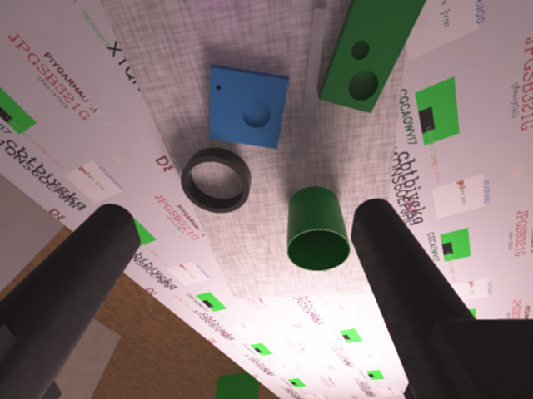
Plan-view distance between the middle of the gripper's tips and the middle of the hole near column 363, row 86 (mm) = 90 millimeters
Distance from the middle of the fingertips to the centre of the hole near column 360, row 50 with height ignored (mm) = 84 millimeters
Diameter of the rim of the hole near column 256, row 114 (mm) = 32 millimeters
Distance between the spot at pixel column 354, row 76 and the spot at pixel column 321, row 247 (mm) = 220 millimeters
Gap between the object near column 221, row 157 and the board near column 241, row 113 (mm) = 16 millimeters
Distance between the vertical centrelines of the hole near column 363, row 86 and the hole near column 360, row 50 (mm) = 33 millimeters
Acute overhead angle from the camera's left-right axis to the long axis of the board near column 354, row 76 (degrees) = 77°
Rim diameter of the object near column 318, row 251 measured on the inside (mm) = 74 millimeters
